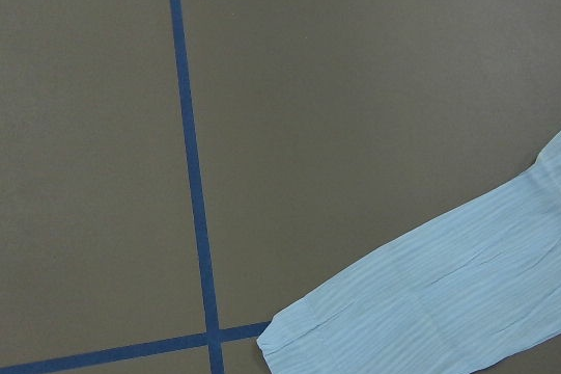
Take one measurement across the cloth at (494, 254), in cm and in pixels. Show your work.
Physical span ≈ 13.2 cm
Edges: (461, 207), (553, 336)
Span in pixels = √((553 - 461)² + (336 - 207)²) = 158 px
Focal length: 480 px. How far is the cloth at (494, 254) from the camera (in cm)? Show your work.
Depth = focal length · physical span / span in pixels = 480 · 13.2 / 158 = 40.1 cm
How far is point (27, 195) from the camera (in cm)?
40.3
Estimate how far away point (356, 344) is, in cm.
38.8
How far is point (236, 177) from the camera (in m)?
0.42
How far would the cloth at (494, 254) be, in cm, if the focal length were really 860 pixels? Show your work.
Depth = focal length · physical span / span in pixels = 860 · 13.2 / 158 = 71.8 cm
